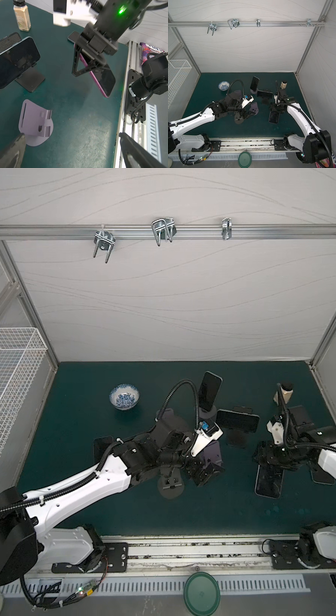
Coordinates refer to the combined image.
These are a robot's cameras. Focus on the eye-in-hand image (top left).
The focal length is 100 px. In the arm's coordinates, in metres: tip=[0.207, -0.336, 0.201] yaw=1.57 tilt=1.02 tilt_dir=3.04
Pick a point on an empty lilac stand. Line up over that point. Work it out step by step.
Empty lilac stand: pixel (34, 120)
Going straight down, the gripper lands at: (59, 144)
Error right in the picture ≈ -0.058 m
Error up in the picture ≈ 0.038 m
Picture right, in the arm's axes = (cos(yaw), sin(yaw)) = (cos(1.57), sin(1.57)) = (0.001, 1.000)
Picture up, in the arm's axes = (-sin(yaw), cos(yaw)) = (-1.000, 0.001)
Move = error right × picture right + error up × picture up = -0.058 × (0.001, 1.000) + 0.038 × (-1.000, 0.001) = (-0.038, -0.058) m
New position = tip + move = (0.207, -0.336) + (-0.038, -0.058) = (0.169, -0.394) m
Length of the move = √((-0.038)² + (-0.058)²) = 0.069 m
Lined up already (within 0.02 m)? 0.069 ≥ 0.02, so no
